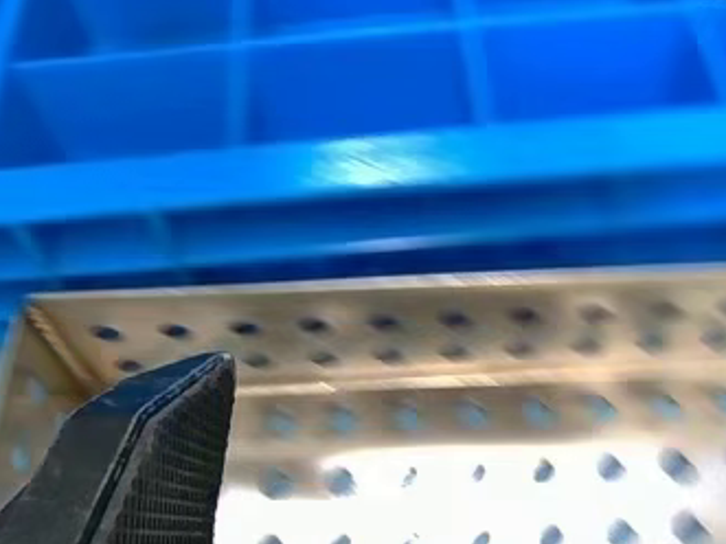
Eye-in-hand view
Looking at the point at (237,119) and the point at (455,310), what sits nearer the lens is the point at (455,310).
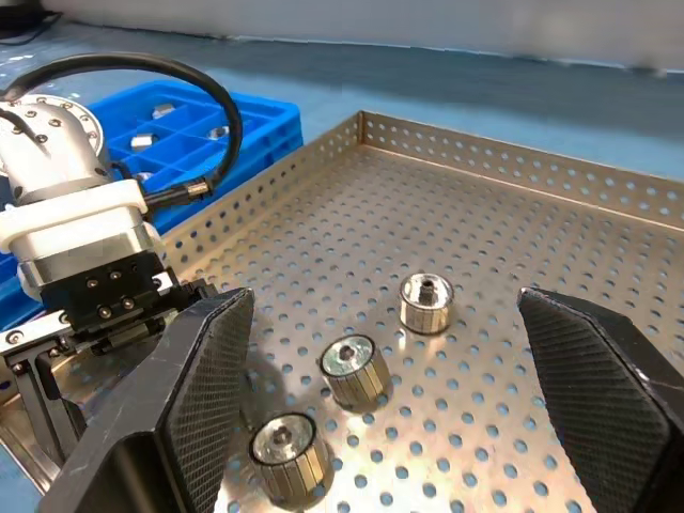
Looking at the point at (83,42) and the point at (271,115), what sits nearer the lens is the point at (271,115).
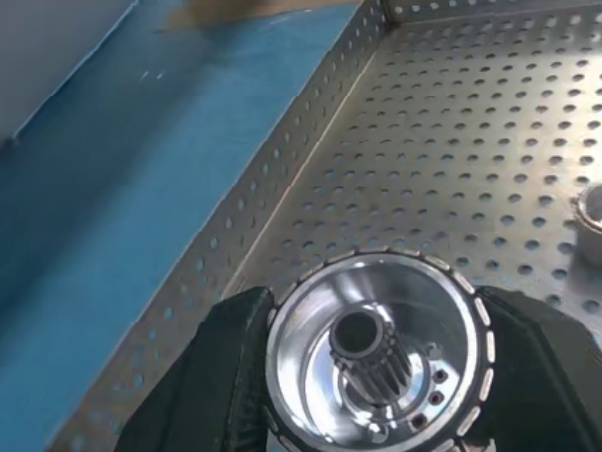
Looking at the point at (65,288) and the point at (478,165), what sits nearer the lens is the point at (478,165).
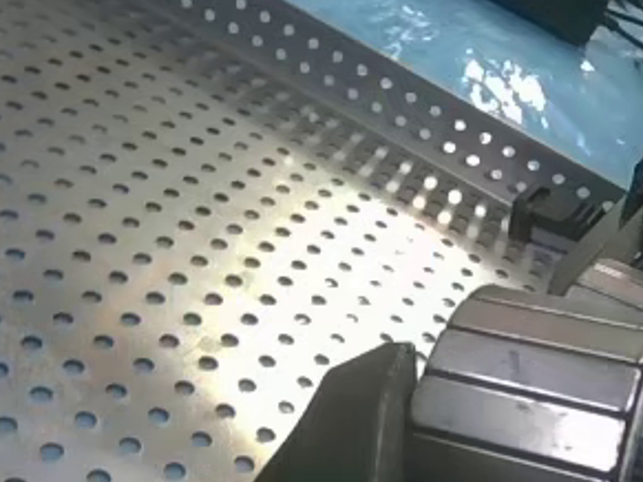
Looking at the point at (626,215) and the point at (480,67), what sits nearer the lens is the point at (626,215).
